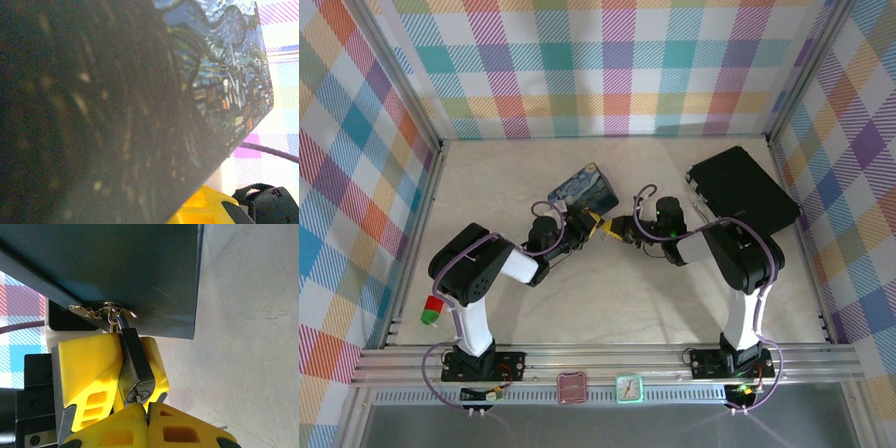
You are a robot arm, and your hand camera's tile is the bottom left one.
### How far back from the lens is the tin located at (109, 252) (meters)? Tell me briefly.
I'd say 0.064 m.

### How far off is the keyhole located at (138, 394) from whoever took this picture (meters)? Tell me briefly.
0.095 m or so.

### Do you think the spot at pixel (8, 346) or the padlock located at (132, 364) is closer to the camera? Tell me briefly.
The padlock located at (132, 364) is nearer.

### Of the spot at pixel (8, 397) and the spot at pixel (173, 410), which lies nearer to the camera? Tell me briefly.
The spot at pixel (173, 410) is nearer.

### If you stretched a string from the tin located at (109, 252) straight to the padlock located at (132, 364), how long would it be (meters)? Tell me briefly.
Around 0.045 m.

### Between the spot at pixel (295, 405) and the spot at pixel (203, 445), which is at greater depth? Tell me briefly.
That's the spot at pixel (295, 405).

### How much distance separates the camera from the spot at pixel (72, 308) (meters)? Tell me briefly.
0.110 m from the camera.

